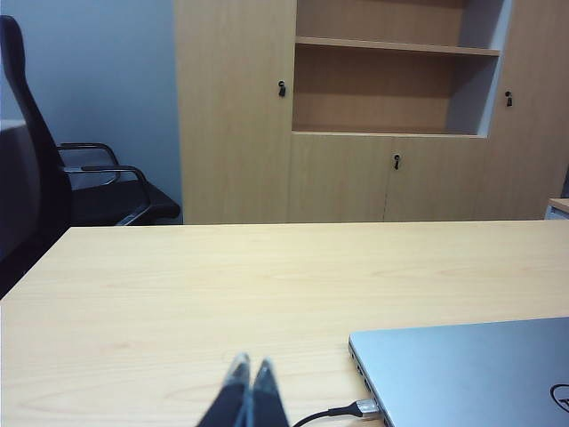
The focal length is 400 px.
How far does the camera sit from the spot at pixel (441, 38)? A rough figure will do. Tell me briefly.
Roughly 2.3 meters from the viewpoint.
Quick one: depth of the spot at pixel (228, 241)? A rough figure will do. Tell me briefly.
Estimated at 0.7 meters.
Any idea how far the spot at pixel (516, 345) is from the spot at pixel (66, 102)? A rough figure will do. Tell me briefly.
Around 2.3 meters, point to point.
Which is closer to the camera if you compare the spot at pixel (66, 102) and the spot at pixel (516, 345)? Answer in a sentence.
It's the spot at pixel (516, 345).
